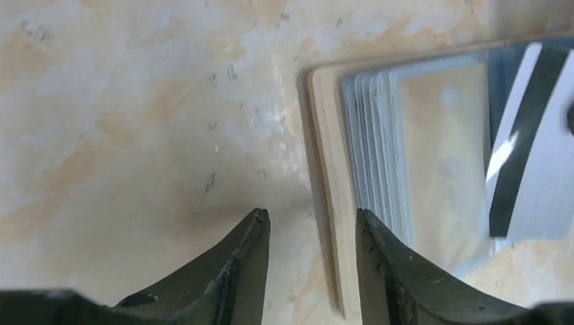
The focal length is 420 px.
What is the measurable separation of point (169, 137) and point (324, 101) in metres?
0.058

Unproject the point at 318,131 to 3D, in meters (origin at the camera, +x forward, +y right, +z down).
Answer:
(0.161, 0.012, -0.012)

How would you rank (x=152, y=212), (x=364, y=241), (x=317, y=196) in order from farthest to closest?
(x=317, y=196) > (x=152, y=212) > (x=364, y=241)

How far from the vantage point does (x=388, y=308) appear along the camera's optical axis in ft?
0.261

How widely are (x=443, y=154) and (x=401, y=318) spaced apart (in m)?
0.113

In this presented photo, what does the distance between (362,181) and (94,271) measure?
0.318 feet

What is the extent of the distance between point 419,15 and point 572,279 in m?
0.186

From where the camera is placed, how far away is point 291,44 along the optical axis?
0.503 ft

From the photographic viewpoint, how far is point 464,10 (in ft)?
0.594

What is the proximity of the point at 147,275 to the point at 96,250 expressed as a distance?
19mm

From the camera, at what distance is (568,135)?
17.6cm

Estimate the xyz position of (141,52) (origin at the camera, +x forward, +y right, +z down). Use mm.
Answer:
(135, -46, -35)

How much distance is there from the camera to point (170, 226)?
14.6cm

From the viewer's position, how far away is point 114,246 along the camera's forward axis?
0.140m

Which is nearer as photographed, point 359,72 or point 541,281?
point 359,72

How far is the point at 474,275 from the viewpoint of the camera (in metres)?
0.207

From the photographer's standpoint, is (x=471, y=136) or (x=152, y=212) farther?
(x=471, y=136)

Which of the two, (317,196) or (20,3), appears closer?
(20,3)

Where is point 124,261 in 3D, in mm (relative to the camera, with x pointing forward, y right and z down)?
(142, -54, 33)

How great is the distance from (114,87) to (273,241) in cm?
7.7

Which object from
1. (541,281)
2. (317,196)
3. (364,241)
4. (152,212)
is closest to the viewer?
(364,241)

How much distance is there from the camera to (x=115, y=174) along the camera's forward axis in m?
0.138

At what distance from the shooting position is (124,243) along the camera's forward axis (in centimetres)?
14.2
